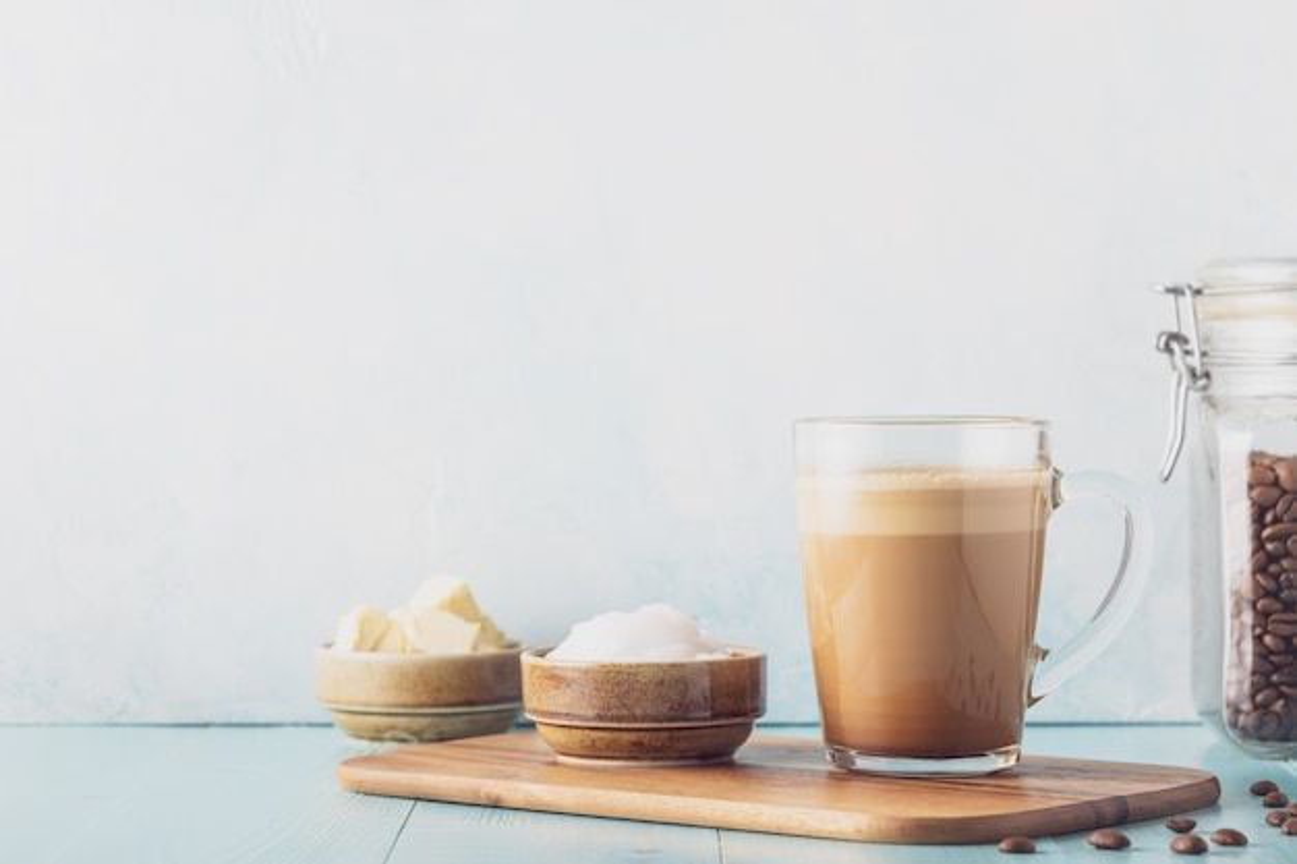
In this picture, how far from the camera is the surface at x=637, y=396?
[A] 514 millimeters
[B] 774 millimeters
[C] 1167 millimeters
[D] 1758 millimeters
C
Between the surface at x=388, y=508 and the glass rim at x=929, y=421, what's closest to the camera?
[A] the surface at x=388, y=508
[B] the glass rim at x=929, y=421
B
is the camera less than 700 millimeters away from the glass coffee mug
[A] No
[B] Yes
A
